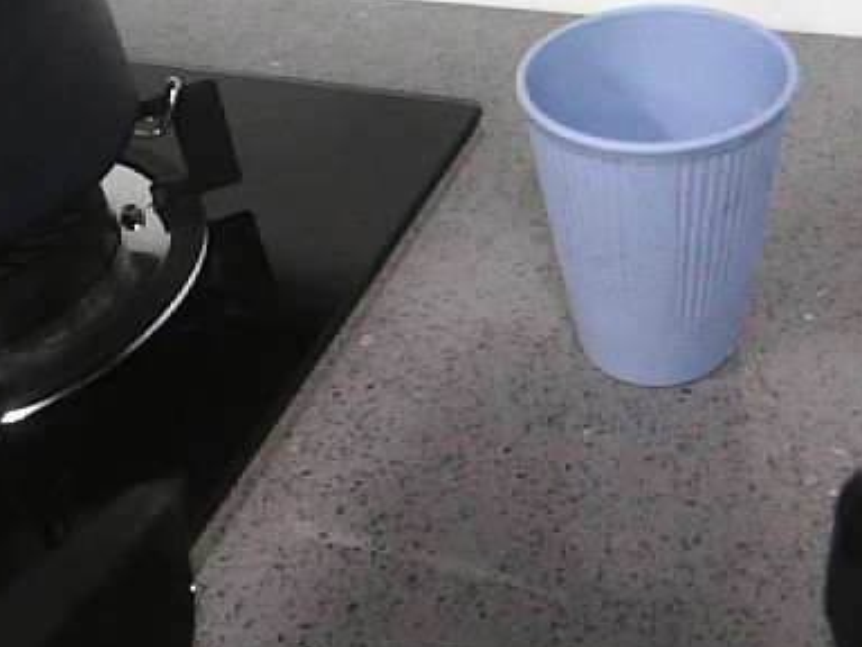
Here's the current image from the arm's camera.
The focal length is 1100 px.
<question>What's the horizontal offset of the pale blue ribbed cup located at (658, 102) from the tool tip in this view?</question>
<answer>Something like 4.9 cm right.</answer>
